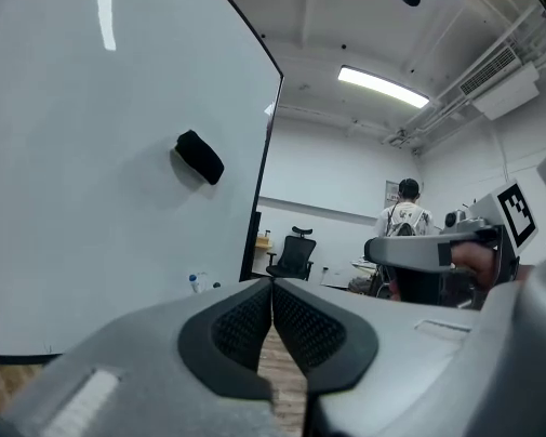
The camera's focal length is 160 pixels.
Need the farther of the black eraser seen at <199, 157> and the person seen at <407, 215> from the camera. The person
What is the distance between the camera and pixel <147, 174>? 9.0 inches
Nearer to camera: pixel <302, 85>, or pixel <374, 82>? Pixel <374, 82>
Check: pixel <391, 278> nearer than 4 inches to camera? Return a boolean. False
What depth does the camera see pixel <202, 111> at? 11.4 inches
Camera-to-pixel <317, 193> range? 110.6 inches
